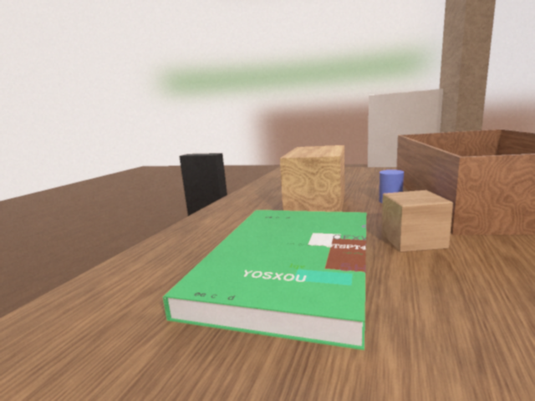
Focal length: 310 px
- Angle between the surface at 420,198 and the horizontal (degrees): 0 degrees
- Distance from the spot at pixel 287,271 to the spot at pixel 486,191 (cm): 22 cm
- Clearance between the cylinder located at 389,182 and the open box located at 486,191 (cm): 2 cm
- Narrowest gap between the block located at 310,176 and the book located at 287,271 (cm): 4 cm
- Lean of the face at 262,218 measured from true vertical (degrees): 90 degrees
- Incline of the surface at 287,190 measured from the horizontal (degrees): 90 degrees
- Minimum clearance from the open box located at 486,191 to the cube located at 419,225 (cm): 2 cm
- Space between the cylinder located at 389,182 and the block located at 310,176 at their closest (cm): 5 cm
